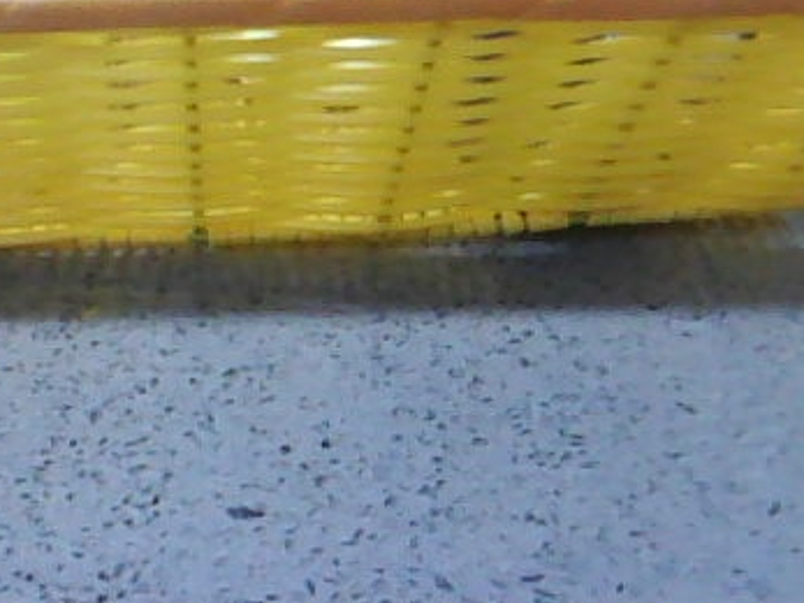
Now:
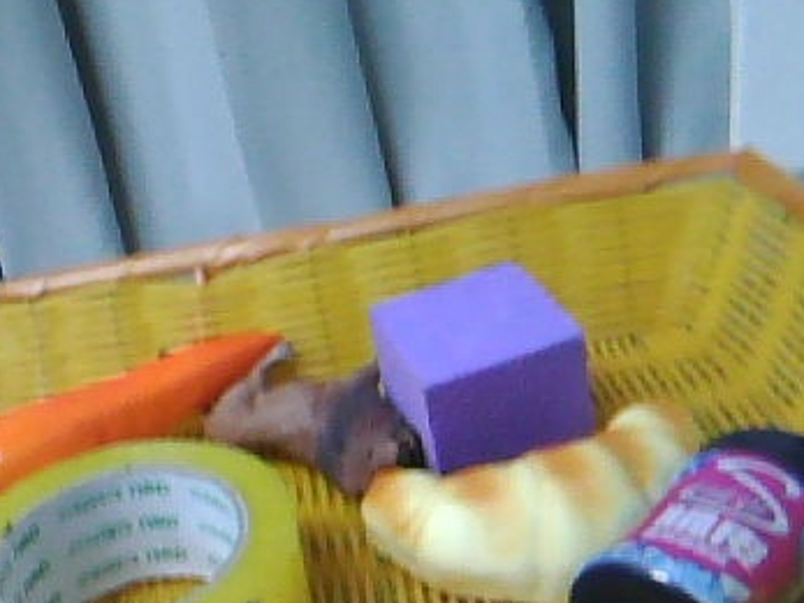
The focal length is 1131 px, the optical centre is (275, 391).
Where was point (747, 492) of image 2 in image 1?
out of view
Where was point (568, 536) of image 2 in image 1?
out of view
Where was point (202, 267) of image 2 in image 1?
out of view
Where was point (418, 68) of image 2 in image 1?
out of view
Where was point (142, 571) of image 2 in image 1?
out of view
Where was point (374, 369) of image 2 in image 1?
out of view
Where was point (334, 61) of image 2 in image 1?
out of view
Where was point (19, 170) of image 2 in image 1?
out of view
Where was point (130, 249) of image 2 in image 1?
out of view
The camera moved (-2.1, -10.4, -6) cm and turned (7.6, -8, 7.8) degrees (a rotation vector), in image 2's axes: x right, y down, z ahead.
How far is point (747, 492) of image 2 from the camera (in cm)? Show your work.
Same point in image 1: out of view, so can't triangulate
Estimated depth ≈ 30.5 cm
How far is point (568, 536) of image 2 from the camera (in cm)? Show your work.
Same point in image 1: out of view, so can't triangulate
Estimated depth ≈ 33.0 cm
